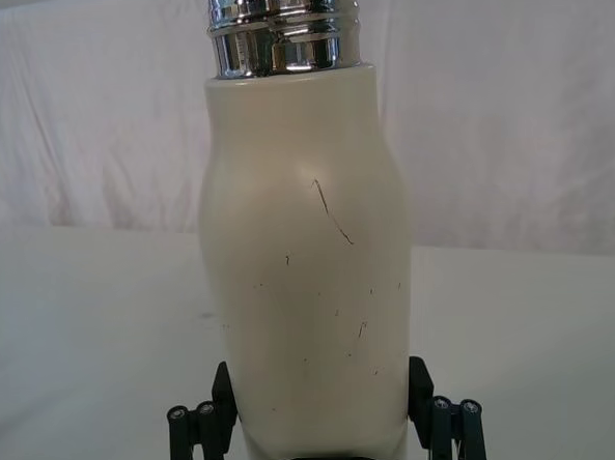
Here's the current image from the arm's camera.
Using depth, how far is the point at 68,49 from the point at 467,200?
53.8 cm
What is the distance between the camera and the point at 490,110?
40.5 cm
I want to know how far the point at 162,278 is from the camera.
43.9 cm
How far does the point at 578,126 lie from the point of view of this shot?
38.7 cm
